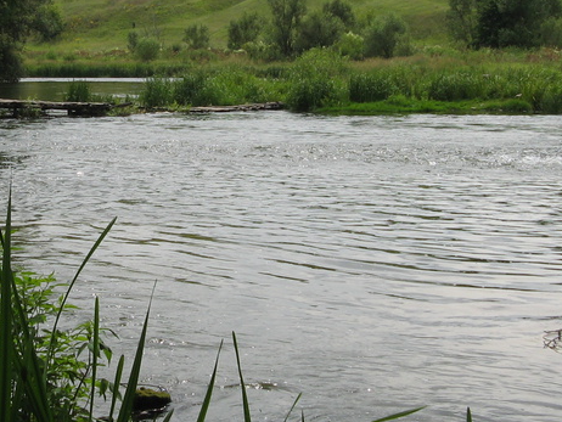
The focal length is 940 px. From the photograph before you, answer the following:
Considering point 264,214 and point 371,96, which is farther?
point 371,96

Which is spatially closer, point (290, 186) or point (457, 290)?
point (457, 290)

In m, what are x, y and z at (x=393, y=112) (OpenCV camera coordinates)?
(4.15, -3.76, 36.36)

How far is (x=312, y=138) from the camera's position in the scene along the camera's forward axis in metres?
26.1

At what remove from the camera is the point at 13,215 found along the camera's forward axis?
469 inches

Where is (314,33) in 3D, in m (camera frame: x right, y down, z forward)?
(2.42, -13.05, 69.21)

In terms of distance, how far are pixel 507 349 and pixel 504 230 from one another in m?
5.47

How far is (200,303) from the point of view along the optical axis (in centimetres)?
829

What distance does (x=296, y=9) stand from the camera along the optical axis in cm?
7011

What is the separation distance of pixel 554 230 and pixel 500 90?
2684cm

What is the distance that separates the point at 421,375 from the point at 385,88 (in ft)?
107

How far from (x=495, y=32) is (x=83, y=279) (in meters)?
60.8

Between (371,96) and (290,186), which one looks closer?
(290,186)

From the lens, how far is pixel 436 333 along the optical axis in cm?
763

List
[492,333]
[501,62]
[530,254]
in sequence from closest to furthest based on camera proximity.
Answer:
[492,333] → [530,254] → [501,62]

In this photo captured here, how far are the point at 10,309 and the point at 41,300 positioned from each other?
228 cm

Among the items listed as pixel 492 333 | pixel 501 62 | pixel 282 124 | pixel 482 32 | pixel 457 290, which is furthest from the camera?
pixel 482 32

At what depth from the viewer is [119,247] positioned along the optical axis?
10.7m

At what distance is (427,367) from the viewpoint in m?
6.76

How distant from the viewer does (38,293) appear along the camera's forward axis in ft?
13.2

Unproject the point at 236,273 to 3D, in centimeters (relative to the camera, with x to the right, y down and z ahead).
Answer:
(-46, 61, 955)

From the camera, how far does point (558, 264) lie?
10.5m

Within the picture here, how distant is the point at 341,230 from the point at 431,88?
90.4ft
